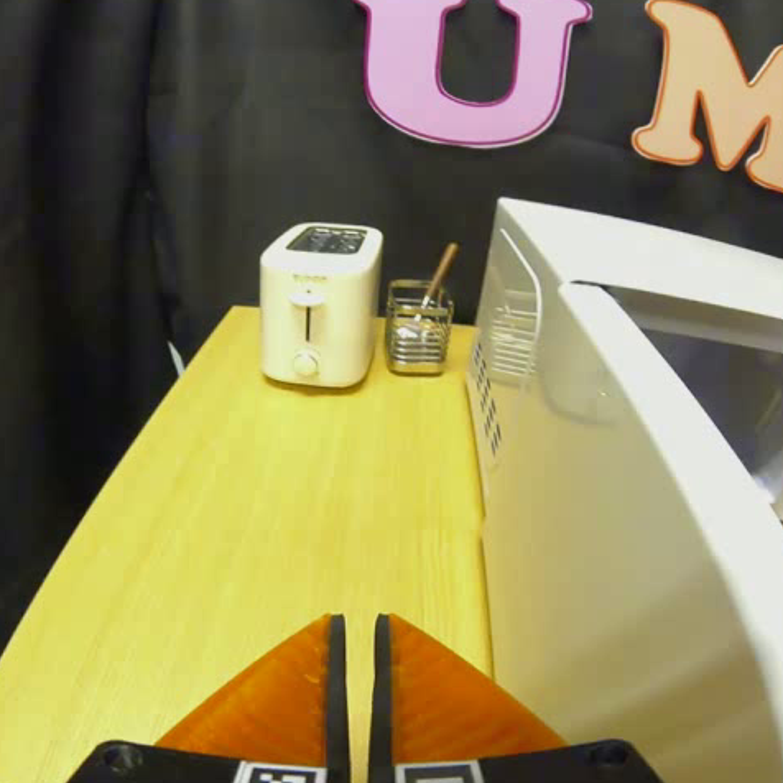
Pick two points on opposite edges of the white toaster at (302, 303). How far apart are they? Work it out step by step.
Real span ≈ 12.5 cm
Opposite edges: (260, 300), (375, 309)
Apparent span = sqrt((375 - 260)^2 + (309 - 300)^2) = 115 px
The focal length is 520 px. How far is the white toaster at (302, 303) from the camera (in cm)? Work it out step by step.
Distance from the camera = focal length * real span / apparent span = 520 * 12.5 / 115 = 56.5 cm
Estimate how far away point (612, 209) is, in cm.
65.1
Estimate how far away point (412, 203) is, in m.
0.715
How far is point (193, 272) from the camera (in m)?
0.779
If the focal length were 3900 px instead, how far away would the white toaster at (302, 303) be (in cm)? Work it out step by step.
Distance from the camera = focal length * real span / apparent span = 3900 * 12.5 / 115 = 423.9 cm
